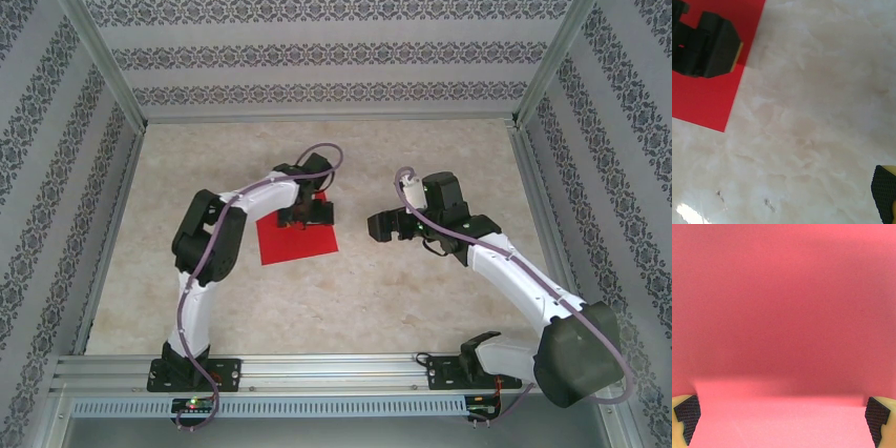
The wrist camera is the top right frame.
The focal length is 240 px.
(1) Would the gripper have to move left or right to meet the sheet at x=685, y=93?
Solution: Going by the photo, left.
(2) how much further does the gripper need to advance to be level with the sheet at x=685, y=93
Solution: It's 20.2 centimeters.
